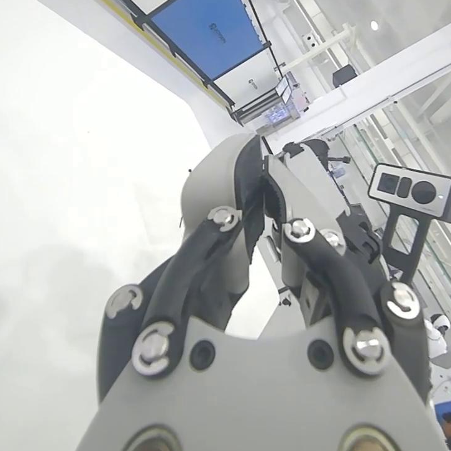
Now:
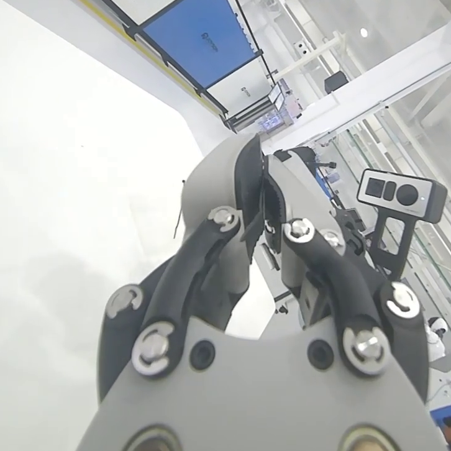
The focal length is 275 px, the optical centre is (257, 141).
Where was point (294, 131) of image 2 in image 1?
[300, 125]
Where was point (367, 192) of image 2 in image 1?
[379, 188]
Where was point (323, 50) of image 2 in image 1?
[332, 42]
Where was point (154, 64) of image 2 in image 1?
[162, 54]
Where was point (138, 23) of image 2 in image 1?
[146, 12]
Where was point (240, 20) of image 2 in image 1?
[248, 11]
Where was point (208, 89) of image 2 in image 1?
[215, 80]
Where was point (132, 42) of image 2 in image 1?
[140, 32]
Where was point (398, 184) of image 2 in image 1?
[414, 181]
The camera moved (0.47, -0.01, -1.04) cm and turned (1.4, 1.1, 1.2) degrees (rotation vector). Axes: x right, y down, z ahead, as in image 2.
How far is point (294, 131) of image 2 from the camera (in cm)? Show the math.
Match in image 1: (300, 125)
Lens distortion: small
Corrected for the turn = (300, 125) rotated by (-1.4, -1.1, -1.2) degrees = (294, 131)
Disparity in x = 294 - 294 = 0 px, too small to triangulate
Depth by eye ≈ 316.6 cm
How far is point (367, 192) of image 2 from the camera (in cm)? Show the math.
Match in image 1: (379, 188)
Lens distortion: small
Corrected for the turn = (379, 188) rotated by (-1.4, -1.1, -1.2) degrees = (374, 192)
Disparity in x = 374 - 367 = 7 px, too small to triangulate
Depth by eye ≈ 26.1 cm
